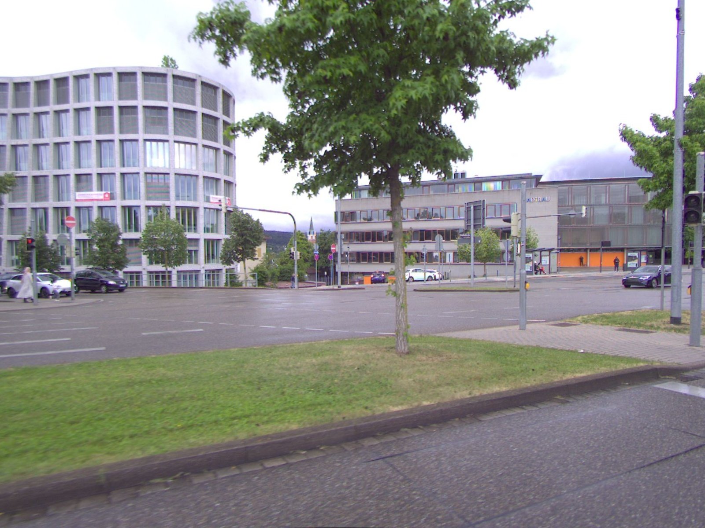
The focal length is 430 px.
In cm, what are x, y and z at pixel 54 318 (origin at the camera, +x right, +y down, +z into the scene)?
(-868, 154, 1241)

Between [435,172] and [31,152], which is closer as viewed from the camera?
[435,172]

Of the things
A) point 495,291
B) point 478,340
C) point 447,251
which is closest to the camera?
point 478,340

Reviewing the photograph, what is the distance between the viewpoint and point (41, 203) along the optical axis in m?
49.6

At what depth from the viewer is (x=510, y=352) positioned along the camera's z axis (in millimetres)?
7054

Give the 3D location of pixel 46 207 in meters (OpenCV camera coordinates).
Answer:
(-35.39, -6.25, 49.24)

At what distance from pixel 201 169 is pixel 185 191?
123 inches

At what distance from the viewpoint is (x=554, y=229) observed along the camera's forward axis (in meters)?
60.3

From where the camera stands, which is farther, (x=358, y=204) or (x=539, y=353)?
(x=358, y=204)

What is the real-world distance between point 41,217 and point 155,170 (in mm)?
14665

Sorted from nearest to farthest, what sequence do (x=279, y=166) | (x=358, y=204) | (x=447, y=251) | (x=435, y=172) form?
(x=435, y=172), (x=279, y=166), (x=447, y=251), (x=358, y=204)

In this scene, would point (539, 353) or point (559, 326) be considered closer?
point (539, 353)

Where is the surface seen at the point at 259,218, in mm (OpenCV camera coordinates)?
(-7262, -3369, 33614)

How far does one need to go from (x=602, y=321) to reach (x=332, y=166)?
8712mm

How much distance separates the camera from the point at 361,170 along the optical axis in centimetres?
738

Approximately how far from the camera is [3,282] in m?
26.6

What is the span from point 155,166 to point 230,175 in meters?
10.1

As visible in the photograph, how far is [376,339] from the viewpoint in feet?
27.1

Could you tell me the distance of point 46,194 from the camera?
4925 cm

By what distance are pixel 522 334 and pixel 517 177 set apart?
3860mm

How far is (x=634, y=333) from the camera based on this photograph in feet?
29.9

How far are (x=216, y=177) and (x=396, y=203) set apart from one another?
167 feet

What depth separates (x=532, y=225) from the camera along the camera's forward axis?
201 ft
